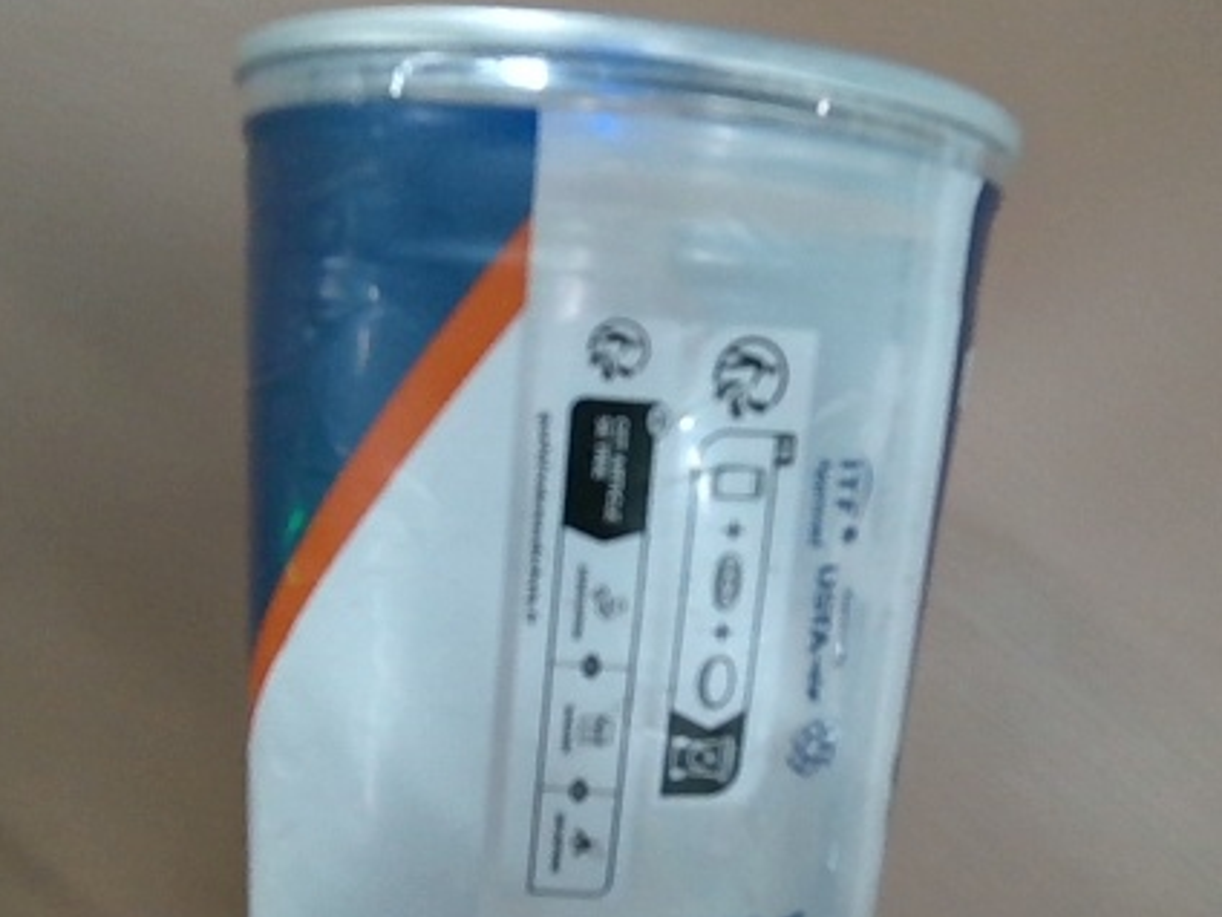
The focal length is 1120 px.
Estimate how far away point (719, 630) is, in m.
0.095
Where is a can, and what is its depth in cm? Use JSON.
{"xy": [612, 289], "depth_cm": 8.9}
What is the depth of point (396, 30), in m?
0.086
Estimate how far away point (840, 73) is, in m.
0.090
